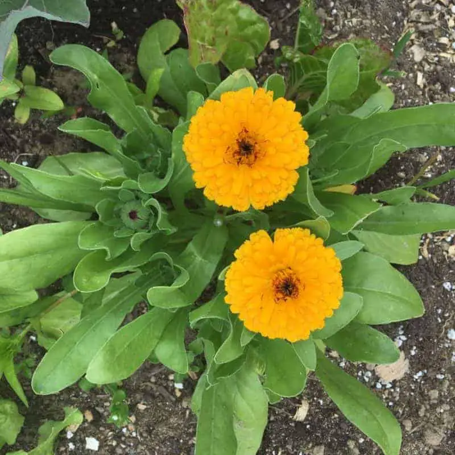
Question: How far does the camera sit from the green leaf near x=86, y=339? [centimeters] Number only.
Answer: 49.6

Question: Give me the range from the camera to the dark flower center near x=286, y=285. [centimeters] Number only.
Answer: 42.8

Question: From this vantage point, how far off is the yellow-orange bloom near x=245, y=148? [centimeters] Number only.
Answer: 42.2

